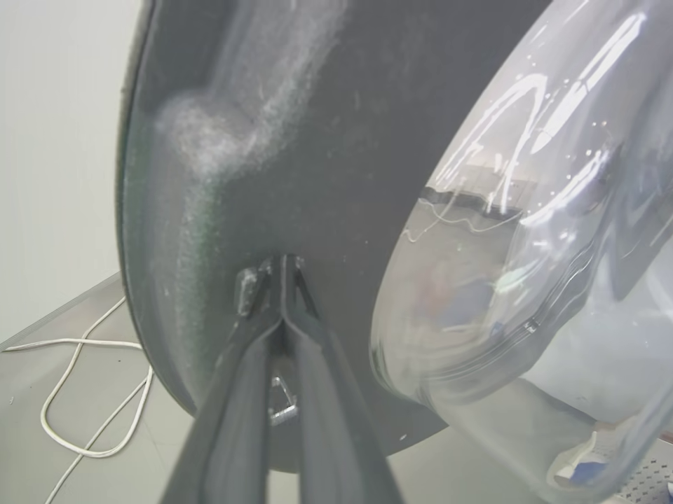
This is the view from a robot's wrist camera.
[request] What's the depth to the spot at pixel 47,350? (in millimeters)
[reply] 705
[request] As seen in the photo, which lies farther from the camera: the spot at pixel 50,439 or the spot at pixel 665,476?
[reply] spot at pixel 50,439
[request] How far is the spot at pixel 50,439 away from the spot at pixel 62,454? (in millimeters)
[reply] 45
[request] Who is nearer to the camera, the spot at pixel 144,457 or the spot at pixel 50,339?
[reply] spot at pixel 144,457
[request] How far away does the spot at pixel 62,454 sit from the point where this was shot? (in millimeters)
[reply] 542
[request] Any idea how far the spot at pixel 144,457 is from the spot at pixel 665,476? (in millimeters)
[reply] 753
[request] What depth does the camera see the spot at pixel 655,456 at? (in millimeters)
[reply] 462
